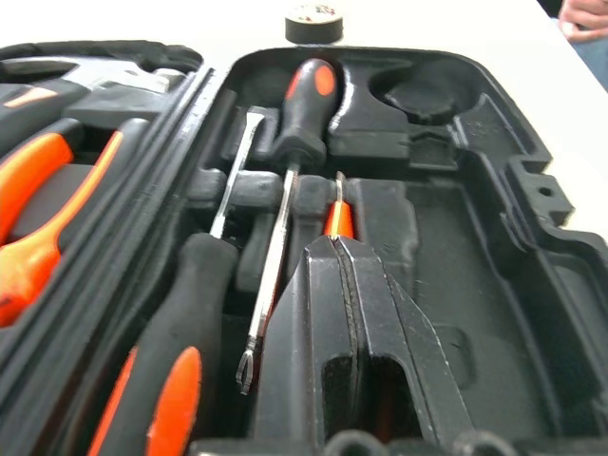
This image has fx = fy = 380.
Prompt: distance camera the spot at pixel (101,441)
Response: Roughly 8.2 cm.

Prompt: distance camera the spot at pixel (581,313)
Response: Roughly 10.1 cm.

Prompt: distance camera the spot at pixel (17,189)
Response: Roughly 14.2 cm.

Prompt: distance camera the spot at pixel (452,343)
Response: Roughly 11.6 cm.

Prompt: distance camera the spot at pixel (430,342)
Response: Roughly 6.1 cm.

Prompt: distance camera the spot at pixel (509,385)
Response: Roughly 10.8 cm.

